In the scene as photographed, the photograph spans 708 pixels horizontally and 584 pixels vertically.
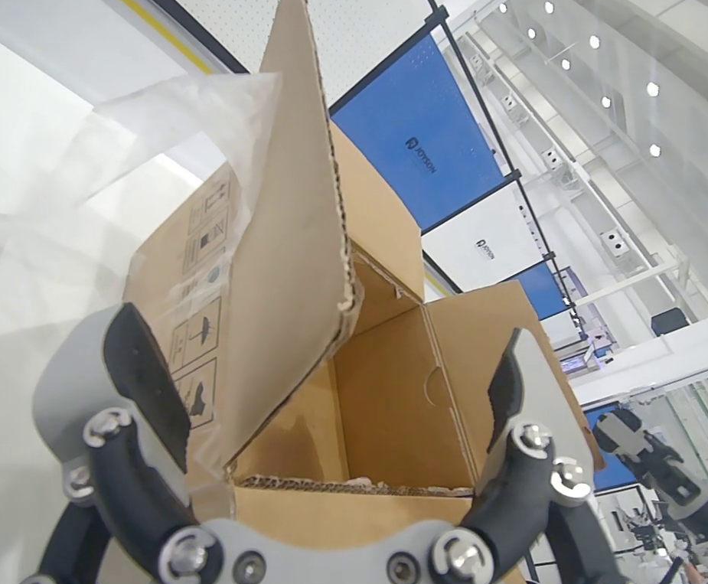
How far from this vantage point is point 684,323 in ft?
15.850

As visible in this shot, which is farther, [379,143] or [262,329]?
[379,143]

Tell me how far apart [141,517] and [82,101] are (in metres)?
0.466

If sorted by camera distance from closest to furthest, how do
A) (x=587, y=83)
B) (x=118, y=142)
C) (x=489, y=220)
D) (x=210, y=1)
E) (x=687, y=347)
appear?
(x=118, y=142) < (x=210, y=1) < (x=489, y=220) < (x=687, y=347) < (x=587, y=83)

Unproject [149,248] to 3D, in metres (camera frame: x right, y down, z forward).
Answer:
(-0.182, -0.040, 0.313)

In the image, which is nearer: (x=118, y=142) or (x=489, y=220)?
(x=118, y=142)

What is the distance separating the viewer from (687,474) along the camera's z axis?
0.353 m

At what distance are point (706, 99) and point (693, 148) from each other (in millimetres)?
640

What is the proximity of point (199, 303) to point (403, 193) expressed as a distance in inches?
117.25

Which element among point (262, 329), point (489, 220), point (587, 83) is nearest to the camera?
point (262, 329)

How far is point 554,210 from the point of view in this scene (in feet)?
20.419

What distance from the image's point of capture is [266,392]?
9.9 centimetres

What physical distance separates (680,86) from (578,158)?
5.992 ft

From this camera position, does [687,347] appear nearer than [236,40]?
No

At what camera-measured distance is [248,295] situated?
14.6cm

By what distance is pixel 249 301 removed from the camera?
0.144 metres

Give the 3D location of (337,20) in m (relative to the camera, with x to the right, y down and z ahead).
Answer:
(-0.094, -1.479, 2.013)

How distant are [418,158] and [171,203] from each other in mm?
2626

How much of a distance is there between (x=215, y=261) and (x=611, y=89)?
23.451 feet

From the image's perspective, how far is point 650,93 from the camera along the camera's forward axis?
492.2 centimetres

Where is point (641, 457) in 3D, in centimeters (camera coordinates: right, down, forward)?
(30.1, 17.2, 37.7)

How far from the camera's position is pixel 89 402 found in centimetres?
7.7

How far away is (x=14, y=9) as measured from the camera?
109.2 centimetres
